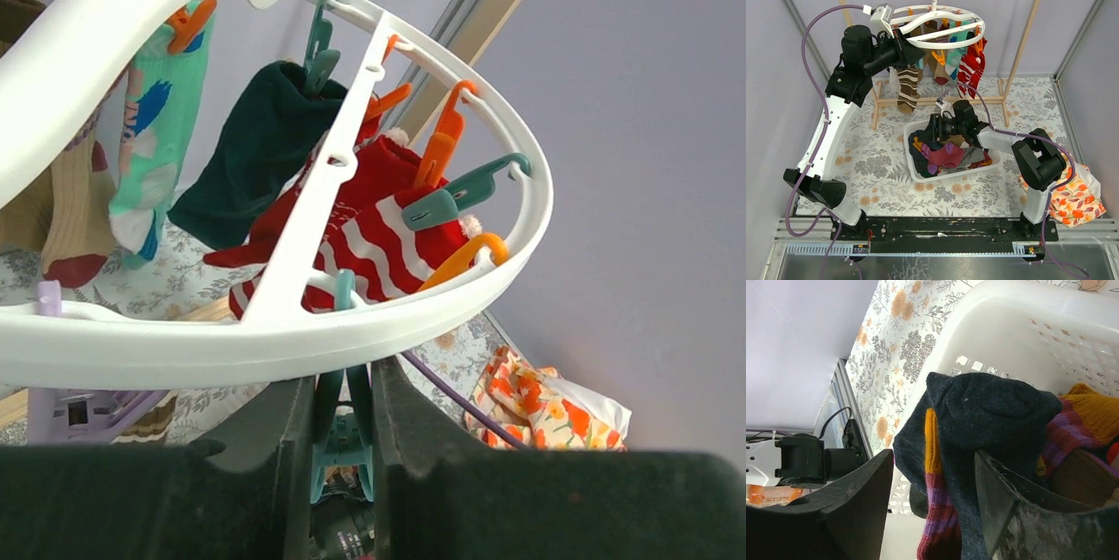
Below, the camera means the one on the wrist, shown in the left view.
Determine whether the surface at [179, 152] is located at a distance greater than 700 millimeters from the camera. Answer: no
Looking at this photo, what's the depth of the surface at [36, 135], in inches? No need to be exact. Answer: 5 inches from the camera.
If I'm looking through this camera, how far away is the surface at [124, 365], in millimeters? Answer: It's 92 millimeters away.
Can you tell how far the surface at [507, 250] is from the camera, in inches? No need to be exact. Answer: Roughly 7 inches.
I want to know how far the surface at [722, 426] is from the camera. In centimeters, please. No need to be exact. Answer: I'd estimate 75 centimeters.
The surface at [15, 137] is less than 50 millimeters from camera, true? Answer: no
